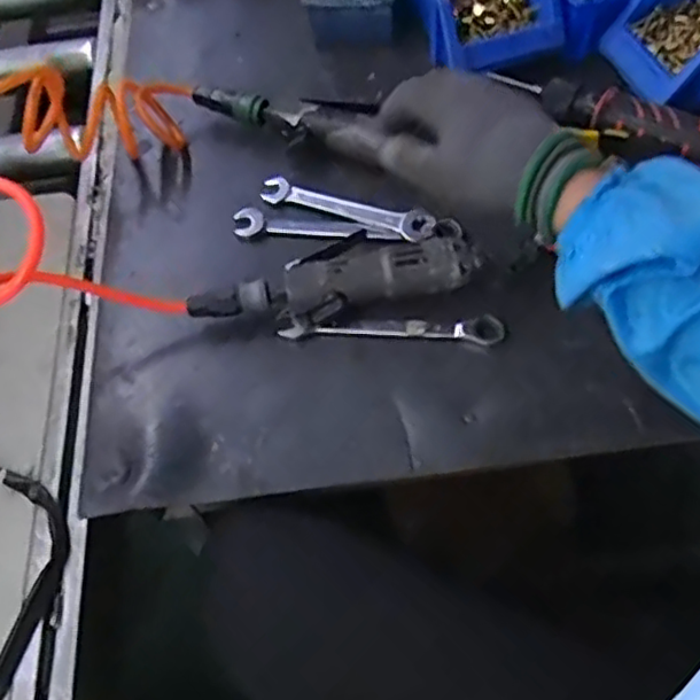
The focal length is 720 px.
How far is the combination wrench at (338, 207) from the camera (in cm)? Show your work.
Opposite edges: (263, 187), (433, 230)
Real span across the view: about 15.1 cm
Span in pixels = sqrt((433 - 263)^2 + (230 - 187)^2) = 175 px
Depth = focal length * real span / span in pixels = 720 * 15.1 / 175 = 62.1 cm
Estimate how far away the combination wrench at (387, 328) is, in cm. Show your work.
Opposite edges: (277, 330), (505, 330)
Real span across the view: about 17.6 cm
Span in pixels = 505 - 277 = 228 px
Depth = focal length * real span / span in pixels = 720 * 17.6 / 228 = 55.6 cm
